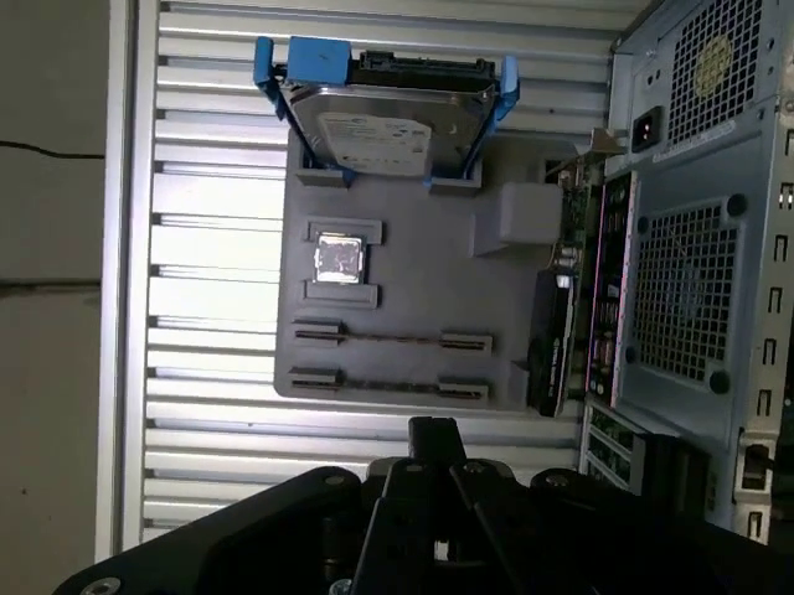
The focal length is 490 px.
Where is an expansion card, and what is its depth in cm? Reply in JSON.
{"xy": [548, 342], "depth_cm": 30.2}
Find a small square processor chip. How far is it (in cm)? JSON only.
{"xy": [338, 257], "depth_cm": 35.4}
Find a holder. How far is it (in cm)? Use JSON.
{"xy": [411, 247], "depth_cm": 36.6}
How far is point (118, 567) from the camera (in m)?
0.080
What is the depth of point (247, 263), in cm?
37.3
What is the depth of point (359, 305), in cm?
35.8
